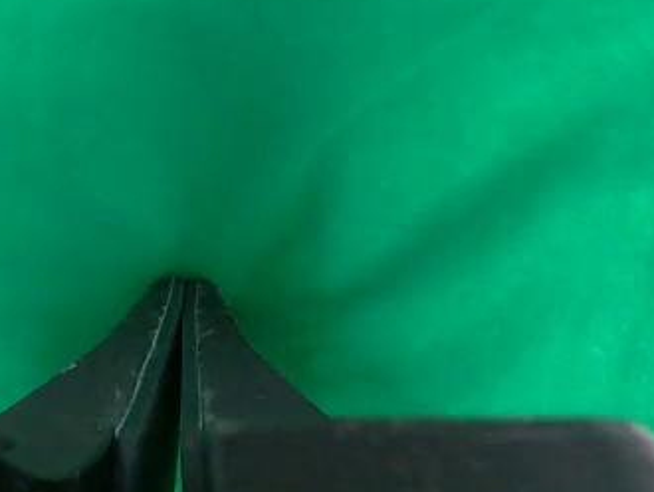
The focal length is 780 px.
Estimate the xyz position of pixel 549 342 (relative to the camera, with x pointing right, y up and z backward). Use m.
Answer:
(0.043, -0.019, -0.160)

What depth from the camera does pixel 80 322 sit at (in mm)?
141

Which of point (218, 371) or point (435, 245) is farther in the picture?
point (435, 245)

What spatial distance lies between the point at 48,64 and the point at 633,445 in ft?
0.38

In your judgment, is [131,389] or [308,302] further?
[308,302]

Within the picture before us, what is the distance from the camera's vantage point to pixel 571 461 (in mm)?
37

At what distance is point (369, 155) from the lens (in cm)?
14.4

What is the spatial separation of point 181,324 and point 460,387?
0.07 meters

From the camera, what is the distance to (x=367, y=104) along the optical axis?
0.466 ft

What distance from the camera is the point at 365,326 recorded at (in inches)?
6.01

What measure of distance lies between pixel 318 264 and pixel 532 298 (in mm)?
43

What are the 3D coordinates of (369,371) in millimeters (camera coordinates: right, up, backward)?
(8, -24, -155)

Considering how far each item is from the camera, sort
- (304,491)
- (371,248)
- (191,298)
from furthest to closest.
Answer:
(371,248) > (191,298) > (304,491)

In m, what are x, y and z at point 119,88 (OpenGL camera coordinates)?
(-0.036, 0.027, -0.131)

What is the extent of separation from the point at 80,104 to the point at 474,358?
3.52 inches

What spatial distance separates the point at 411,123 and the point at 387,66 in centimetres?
1.1

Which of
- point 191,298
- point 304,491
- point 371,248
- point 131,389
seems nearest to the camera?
point 304,491

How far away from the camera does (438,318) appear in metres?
0.15

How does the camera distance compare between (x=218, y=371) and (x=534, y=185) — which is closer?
(x=218, y=371)

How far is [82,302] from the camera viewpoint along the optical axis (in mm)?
140

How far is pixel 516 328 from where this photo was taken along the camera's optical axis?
0.16 m

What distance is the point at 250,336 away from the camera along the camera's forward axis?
0.15 metres

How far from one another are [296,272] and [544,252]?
0.05 meters
